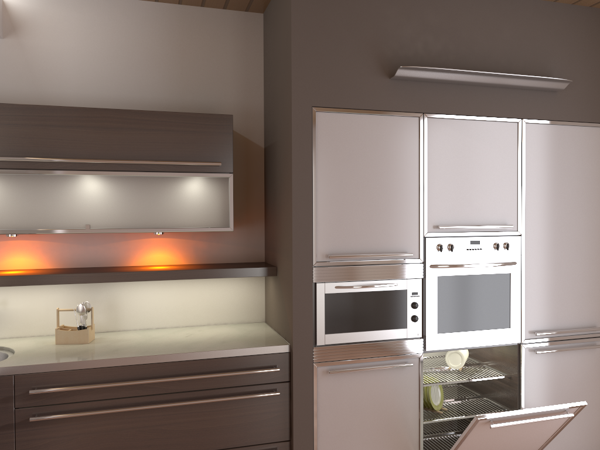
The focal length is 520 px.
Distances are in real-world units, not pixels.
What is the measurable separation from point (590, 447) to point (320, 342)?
1805 mm

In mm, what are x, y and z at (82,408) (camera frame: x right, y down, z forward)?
(-939, 792, 2248)

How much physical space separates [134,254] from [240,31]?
1.39m

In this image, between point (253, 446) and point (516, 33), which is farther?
point (516, 33)

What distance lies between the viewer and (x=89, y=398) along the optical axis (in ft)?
7.40

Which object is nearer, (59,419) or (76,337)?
(59,419)

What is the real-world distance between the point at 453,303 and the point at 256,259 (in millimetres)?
1119

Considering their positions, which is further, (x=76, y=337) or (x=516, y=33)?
(x=516, y=33)

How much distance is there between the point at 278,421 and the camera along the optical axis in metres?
2.50

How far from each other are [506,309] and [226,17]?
2.25 metres

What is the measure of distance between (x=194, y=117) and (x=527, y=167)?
1.80m

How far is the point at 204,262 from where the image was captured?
116 inches

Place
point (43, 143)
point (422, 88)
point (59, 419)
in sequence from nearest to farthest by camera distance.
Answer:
1. point (59, 419)
2. point (43, 143)
3. point (422, 88)

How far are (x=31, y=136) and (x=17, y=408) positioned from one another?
1198 mm

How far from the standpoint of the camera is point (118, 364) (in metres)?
2.29

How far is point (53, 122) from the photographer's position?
2.42m

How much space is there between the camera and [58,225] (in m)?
2.44

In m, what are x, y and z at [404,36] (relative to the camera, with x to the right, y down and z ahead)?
(0.52, -0.95, 2.61)

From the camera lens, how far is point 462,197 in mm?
2731

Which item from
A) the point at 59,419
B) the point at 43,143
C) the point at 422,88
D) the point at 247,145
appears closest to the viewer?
the point at 59,419

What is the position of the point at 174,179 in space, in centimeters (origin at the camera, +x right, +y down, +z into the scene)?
(-62, -23, 259)

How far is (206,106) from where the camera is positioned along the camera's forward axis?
9.61 feet

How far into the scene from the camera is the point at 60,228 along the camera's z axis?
96.1 inches
